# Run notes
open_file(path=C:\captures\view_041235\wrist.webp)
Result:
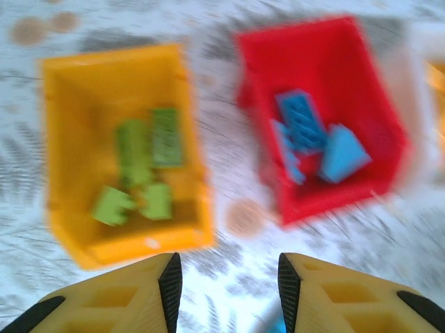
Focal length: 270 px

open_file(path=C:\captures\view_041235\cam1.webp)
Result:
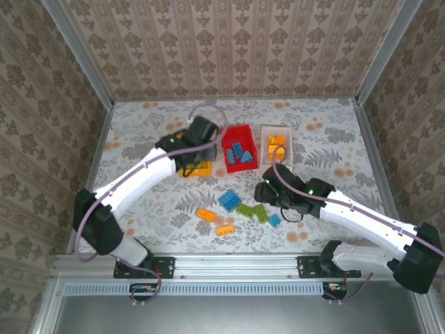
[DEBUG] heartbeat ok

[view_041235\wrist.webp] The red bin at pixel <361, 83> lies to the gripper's right.
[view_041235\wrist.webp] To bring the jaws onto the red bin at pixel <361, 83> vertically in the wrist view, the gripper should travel 3 cm up.
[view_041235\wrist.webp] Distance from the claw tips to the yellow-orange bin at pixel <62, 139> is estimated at 19 cm.
